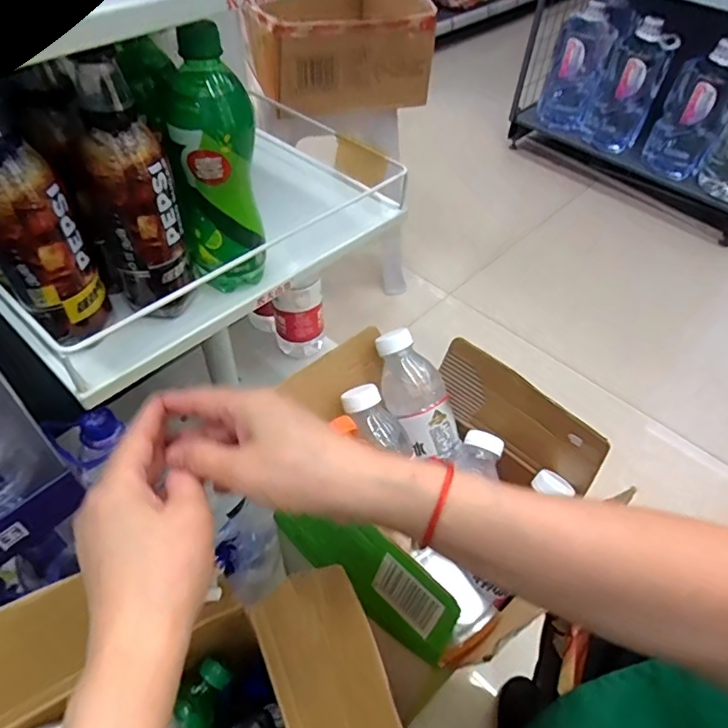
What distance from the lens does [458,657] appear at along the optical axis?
1.466ft

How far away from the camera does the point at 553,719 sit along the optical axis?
40.2cm

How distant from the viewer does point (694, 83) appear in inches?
63.08

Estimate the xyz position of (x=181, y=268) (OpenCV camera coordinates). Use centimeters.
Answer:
(-16.1, -8.4, 48.1)

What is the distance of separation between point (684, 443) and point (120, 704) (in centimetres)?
117.6

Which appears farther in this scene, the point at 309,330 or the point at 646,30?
the point at 646,30

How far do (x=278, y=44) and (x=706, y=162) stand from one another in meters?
1.426

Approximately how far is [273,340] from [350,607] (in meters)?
0.668

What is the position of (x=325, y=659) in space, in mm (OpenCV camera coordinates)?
(-27, 207, 382)

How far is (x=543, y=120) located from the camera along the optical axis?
1893 mm

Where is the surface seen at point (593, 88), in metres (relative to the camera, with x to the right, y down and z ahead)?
(0.776, -0.929, 1.840)

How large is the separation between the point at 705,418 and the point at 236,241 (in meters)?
1.032

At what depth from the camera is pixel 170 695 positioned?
217mm

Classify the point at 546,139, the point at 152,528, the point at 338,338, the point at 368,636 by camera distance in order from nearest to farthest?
1. the point at 152,528
2. the point at 368,636
3. the point at 338,338
4. the point at 546,139

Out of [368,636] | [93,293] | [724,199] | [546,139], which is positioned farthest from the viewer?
[546,139]

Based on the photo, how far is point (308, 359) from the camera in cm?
98.9

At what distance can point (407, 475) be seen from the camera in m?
0.268

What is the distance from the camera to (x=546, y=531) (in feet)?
0.865

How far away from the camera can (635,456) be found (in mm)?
1157

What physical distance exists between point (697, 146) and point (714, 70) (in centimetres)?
20.6

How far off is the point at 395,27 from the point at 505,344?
0.678 metres

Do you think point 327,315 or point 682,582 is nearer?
point 682,582

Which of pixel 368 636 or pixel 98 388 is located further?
pixel 98 388
